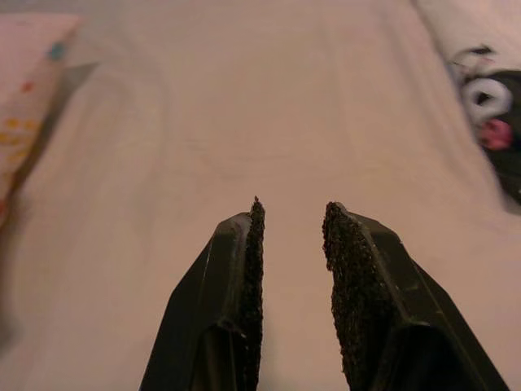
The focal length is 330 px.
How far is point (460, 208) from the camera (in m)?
0.372
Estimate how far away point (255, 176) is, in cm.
42.1
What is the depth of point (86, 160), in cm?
46.7
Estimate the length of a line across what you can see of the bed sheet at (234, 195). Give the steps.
Real size ≈ 60.7 cm
Edge pixels: (18, 195), (501, 195)
Size in the image = 501 − 18 = 483 px
